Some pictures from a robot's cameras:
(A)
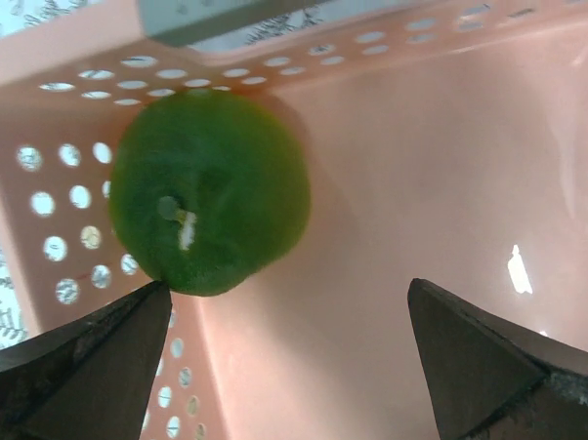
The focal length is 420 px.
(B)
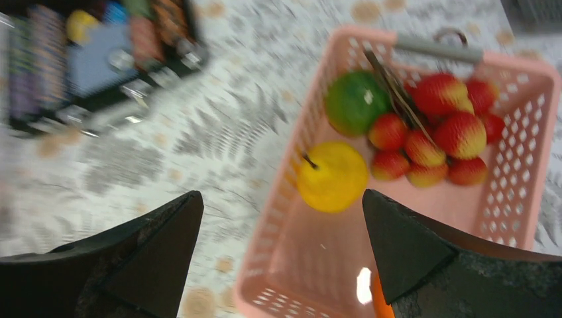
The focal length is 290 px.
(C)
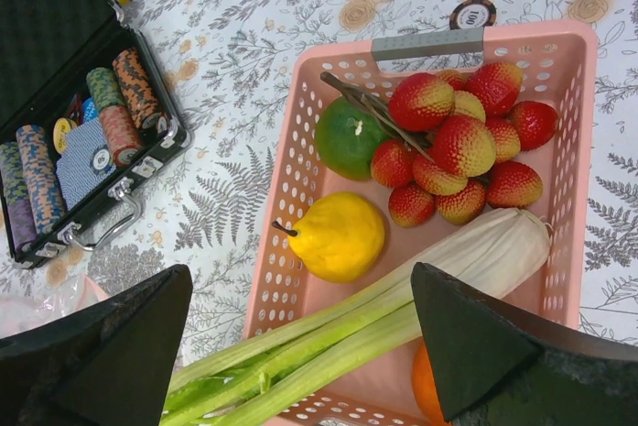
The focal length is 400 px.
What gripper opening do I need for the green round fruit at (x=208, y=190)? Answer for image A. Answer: Roughly 7.1 cm.
